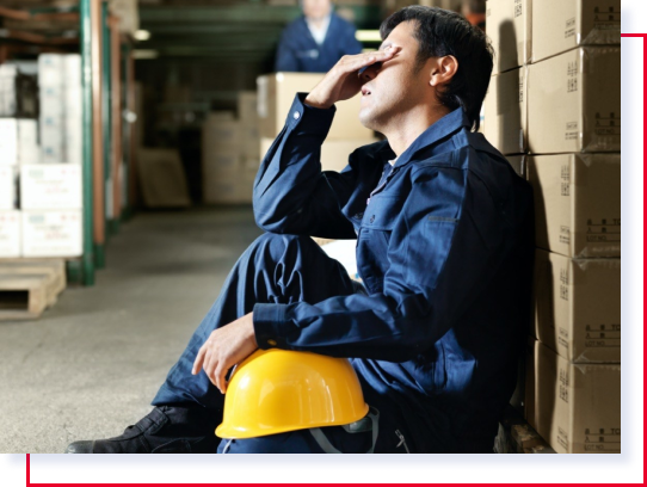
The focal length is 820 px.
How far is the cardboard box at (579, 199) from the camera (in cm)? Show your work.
Edge pixels: (573, 153), (573, 257)
True size ~ 22.7 cm
Size in the image = 257 - 153 = 104 px
Depth = focal length * true size / size in the image = 820 * 22.7 / 104 = 179.0 cm
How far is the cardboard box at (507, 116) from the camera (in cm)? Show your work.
Edge pixels: (504, 72), (503, 154)
True size ~ 23.5 cm
Size in the image = sqrt((504 - 503)**2 + (154 - 72)**2) = 82 px
Depth = focal length * true size / size in the image = 820 * 23.5 / 82 = 235.0 cm
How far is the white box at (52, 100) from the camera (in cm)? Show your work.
Edge pixels: (50, 84), (50, 115)
True size ~ 22.2 cm
Size in the image = 115 - 84 = 31 px
Depth = focal length * true size / size in the image = 820 * 22.2 / 31 = 587.2 cm
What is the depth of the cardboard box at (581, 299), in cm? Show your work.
Edge pixels: (576, 258), (576, 362)
True size ~ 23.3 cm
Size in the image = 362 - 258 = 104 px
Depth = focal length * true size / size in the image = 820 * 23.3 / 104 = 183.7 cm
